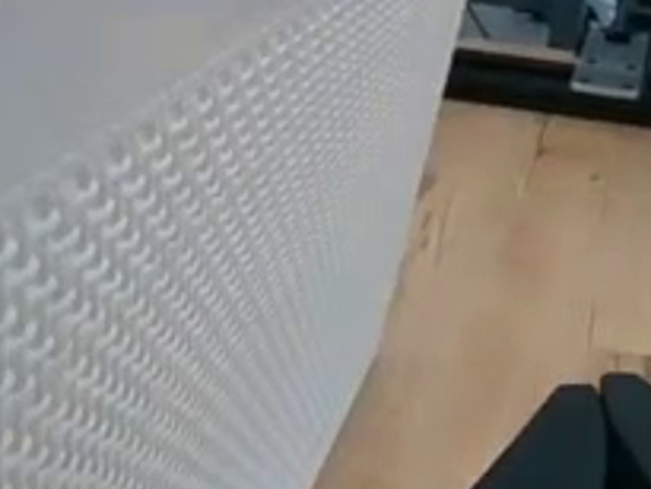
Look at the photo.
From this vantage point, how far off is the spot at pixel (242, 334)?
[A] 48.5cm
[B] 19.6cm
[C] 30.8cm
[B] 19.6cm
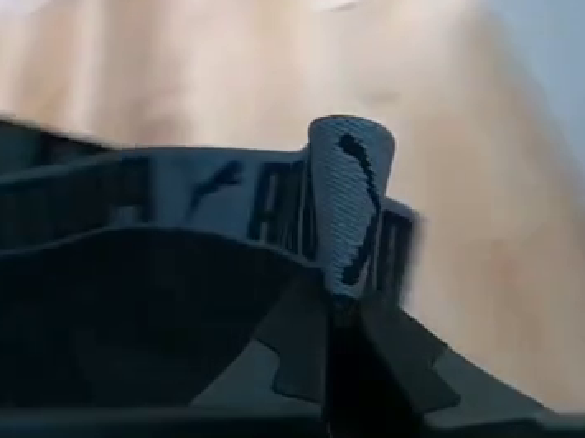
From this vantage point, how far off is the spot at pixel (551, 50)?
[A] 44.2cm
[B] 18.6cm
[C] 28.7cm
[C] 28.7cm
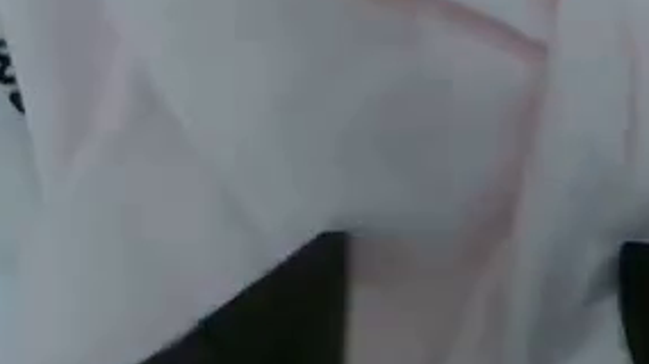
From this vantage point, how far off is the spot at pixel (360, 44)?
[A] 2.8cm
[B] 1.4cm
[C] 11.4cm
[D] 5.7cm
[C] 11.4cm
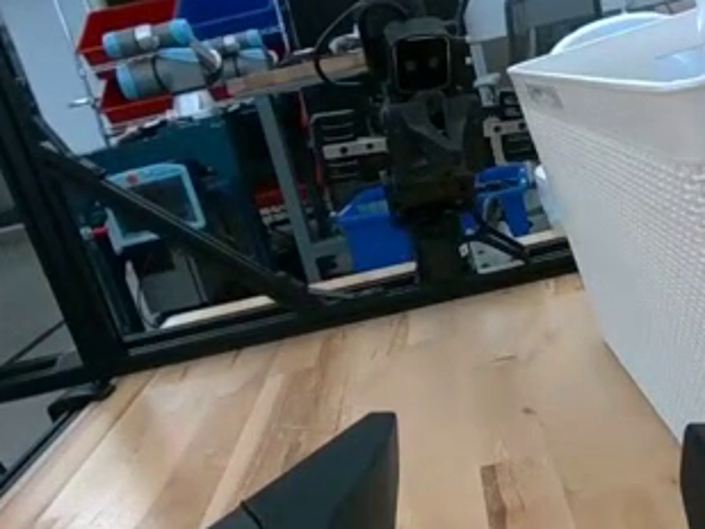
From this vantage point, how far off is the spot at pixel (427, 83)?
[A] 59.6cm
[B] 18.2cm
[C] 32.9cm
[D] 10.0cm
[A] 59.6cm
